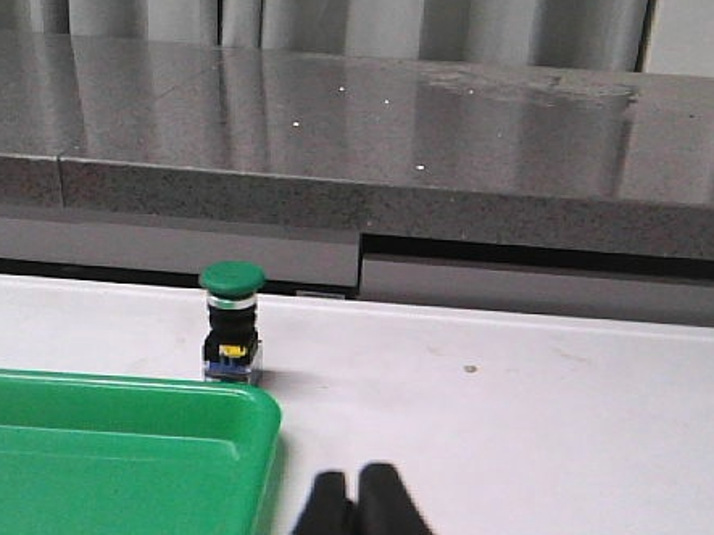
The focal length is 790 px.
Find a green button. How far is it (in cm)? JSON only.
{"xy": [228, 277], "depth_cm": 45.3}
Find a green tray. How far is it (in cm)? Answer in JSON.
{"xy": [52, 530], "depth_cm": 37.4}
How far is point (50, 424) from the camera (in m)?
0.445
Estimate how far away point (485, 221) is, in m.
0.567
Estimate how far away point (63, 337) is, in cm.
53.8
